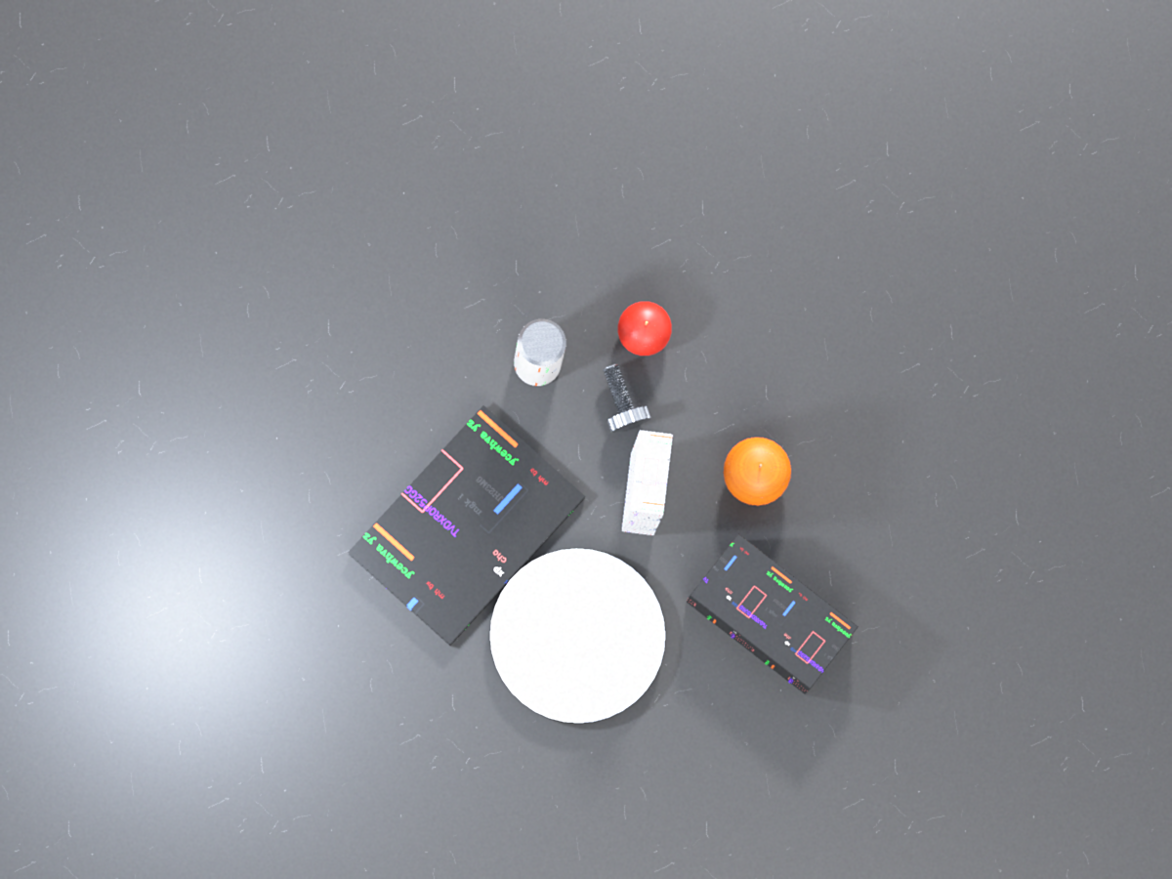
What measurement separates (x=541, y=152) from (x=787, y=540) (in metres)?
0.523

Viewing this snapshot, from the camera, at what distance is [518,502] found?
4989 millimetres

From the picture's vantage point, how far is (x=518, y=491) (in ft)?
16.374

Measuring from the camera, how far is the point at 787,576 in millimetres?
4944

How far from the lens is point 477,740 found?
4960 millimetres

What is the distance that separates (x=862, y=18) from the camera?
5115 mm

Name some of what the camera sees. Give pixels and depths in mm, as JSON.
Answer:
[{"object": "box", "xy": [647, 482], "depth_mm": 4850}, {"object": "bolt", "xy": [623, 402], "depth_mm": 5000}]

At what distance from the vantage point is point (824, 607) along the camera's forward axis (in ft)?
16.209

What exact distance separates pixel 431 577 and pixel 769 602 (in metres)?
0.378

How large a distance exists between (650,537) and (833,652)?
0.815ft

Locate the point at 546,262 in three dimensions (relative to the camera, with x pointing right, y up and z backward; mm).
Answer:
(-45, 201, -5051)

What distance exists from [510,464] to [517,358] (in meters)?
0.123

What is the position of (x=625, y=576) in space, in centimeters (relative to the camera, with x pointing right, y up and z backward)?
(4.4, -15.3, -498.2)

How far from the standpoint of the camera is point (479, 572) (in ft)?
16.319

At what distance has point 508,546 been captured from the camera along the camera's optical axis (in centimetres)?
498.0
